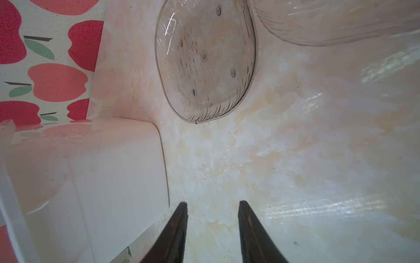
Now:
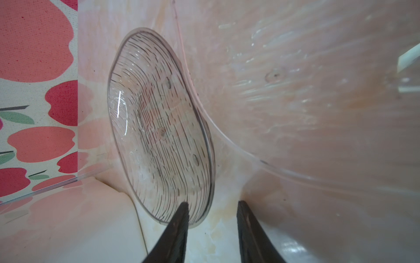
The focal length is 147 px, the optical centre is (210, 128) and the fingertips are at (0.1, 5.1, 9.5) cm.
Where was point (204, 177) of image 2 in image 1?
[238, 86]
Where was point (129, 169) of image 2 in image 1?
[167, 91]
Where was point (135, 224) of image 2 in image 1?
[158, 146]
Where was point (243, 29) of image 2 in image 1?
out of view
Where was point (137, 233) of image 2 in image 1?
[159, 152]
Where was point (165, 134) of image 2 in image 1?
[206, 57]
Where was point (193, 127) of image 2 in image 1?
[235, 46]
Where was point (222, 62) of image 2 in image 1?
out of view
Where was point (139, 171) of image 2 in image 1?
[175, 94]
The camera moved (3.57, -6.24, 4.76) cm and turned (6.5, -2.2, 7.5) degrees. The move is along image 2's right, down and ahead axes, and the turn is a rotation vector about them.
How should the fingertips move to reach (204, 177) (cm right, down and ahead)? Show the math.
Match in image 1: (238, 86)
Lens distortion: small, but non-square pixels can throw off triangulation
Depth ≈ 11.4 cm
Right of the camera ≈ -0.4 cm
Down from the camera ≈ 3.6 cm
From the fingertips = (right, down, depth) - fingertips = (-0.4, 3.6, 11.4) - (0.1, 5.1, 9.5) = (-0.5, -1.5, 1.9) cm
Between the fingers? no
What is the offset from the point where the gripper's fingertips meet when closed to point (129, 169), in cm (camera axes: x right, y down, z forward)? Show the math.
Match in image 1: (167, 91)
Lens distortion: small, but non-square pixels can throw off triangulation
Depth ≈ 20.8 cm
Right of the camera ≈ -11.5 cm
Down from the camera ≈ 5.5 cm
From the fingertips = (right, down, depth) - fingertips = (-11.5, 5.5, 20.8) - (0.1, 5.1, 9.5) = (-11.6, 0.4, 11.3) cm
Between the fingers? no
